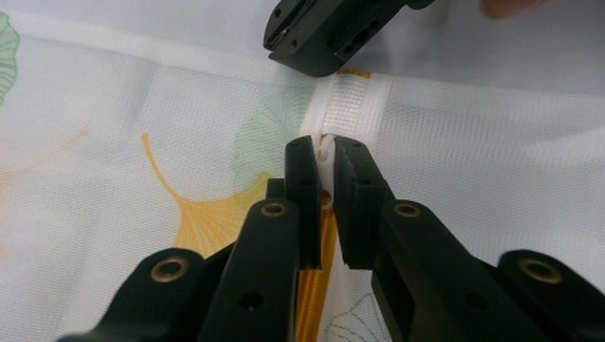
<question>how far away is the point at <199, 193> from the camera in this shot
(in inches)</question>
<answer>Roughly 4.3 in from the viewpoint.</answer>
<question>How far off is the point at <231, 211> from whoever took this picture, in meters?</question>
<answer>Approximately 0.108 m.</answer>
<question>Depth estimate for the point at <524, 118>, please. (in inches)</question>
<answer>Estimated at 4.4 in.</answer>
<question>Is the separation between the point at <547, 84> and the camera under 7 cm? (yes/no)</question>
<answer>no</answer>
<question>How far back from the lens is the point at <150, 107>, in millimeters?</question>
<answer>Looks like 117 mm.</answer>
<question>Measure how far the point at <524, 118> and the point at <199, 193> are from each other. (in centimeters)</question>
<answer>Just about 12.0 cm.</answer>
